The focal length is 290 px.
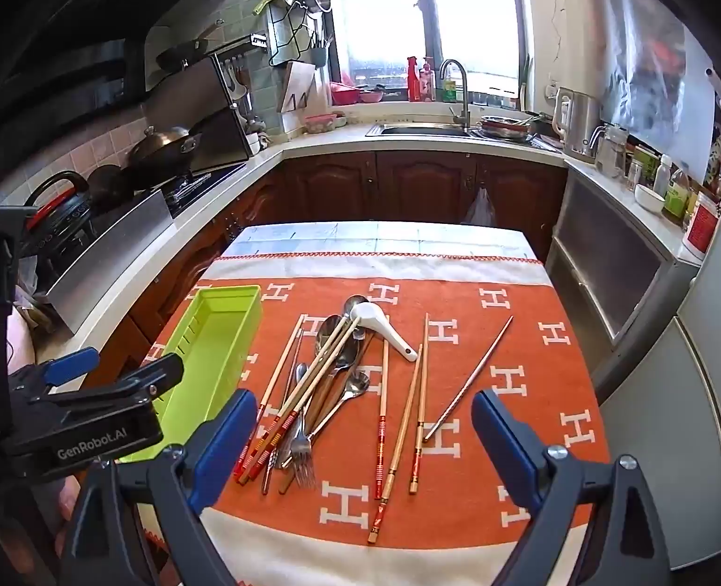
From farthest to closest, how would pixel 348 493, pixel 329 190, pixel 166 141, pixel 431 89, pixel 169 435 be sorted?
pixel 431 89, pixel 329 190, pixel 166 141, pixel 169 435, pixel 348 493

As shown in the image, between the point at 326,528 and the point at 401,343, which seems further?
the point at 401,343

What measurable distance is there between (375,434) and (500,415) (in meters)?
0.210

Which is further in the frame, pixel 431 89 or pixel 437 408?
pixel 431 89

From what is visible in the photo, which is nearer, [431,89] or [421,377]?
[421,377]

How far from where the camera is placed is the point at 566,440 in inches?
8.88

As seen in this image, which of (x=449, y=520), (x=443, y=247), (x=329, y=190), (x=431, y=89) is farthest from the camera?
(x=431, y=89)

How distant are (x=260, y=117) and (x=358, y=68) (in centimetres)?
65.1

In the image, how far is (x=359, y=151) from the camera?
0.933 meters

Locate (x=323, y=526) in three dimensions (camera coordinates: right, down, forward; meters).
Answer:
(-0.035, 0.213, 0.198)

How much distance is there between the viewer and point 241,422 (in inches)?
3.94

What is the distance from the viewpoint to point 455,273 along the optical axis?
0.459 m

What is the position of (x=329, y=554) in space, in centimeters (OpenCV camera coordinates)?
(-2.9, 23.2, 17.5)

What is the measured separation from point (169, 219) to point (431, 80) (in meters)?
1.367

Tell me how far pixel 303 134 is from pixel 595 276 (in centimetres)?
132.8

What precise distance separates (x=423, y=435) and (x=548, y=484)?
22.4cm

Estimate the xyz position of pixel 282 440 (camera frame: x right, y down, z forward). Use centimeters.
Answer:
(-8.4, 15.4, 26.6)

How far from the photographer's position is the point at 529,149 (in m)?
0.831

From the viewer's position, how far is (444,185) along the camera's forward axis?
0.972 metres

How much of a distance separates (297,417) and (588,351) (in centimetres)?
87.9

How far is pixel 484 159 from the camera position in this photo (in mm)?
876

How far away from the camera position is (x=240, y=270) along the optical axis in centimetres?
52.3

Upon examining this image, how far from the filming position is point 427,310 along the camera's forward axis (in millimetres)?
400
